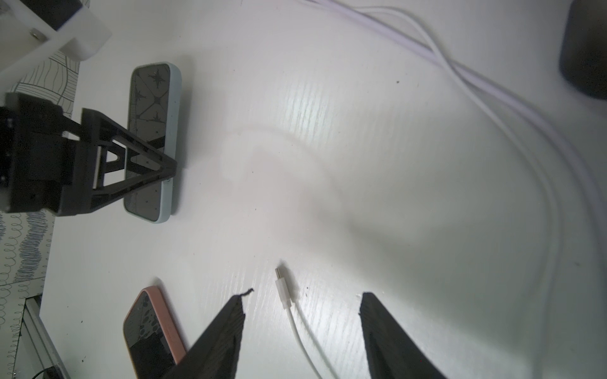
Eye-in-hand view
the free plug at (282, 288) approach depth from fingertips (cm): 4
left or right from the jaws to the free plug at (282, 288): left
